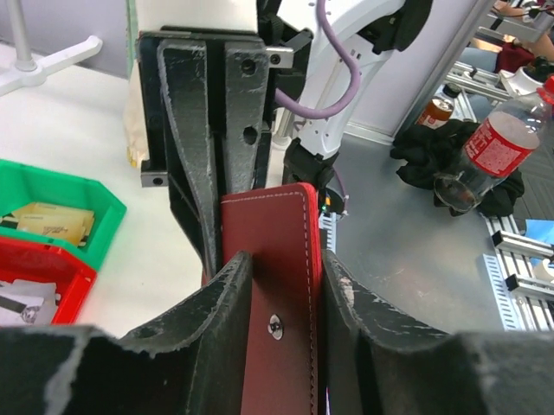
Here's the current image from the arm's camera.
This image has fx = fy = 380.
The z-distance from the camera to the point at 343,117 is 22.4 inches.
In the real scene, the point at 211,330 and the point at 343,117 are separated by 21.0 inches, point to point.
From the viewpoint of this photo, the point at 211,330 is 2.9 inches away.
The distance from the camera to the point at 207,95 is 7.1 inches.
